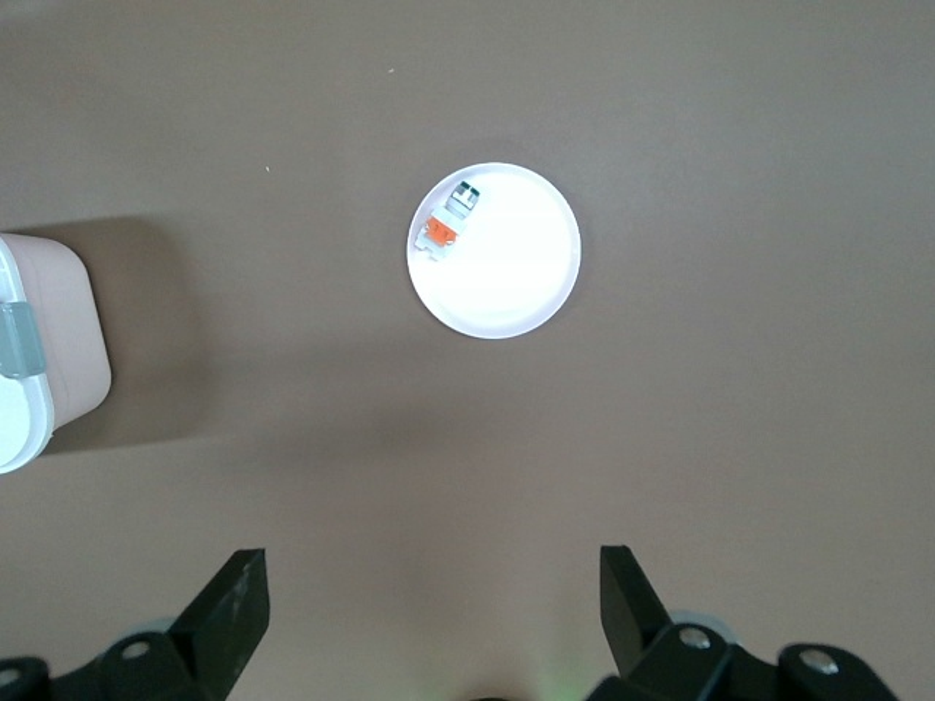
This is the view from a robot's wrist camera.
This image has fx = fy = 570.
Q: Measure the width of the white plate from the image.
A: Just about 18.2 cm.
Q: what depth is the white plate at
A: The depth is 61.3 cm.
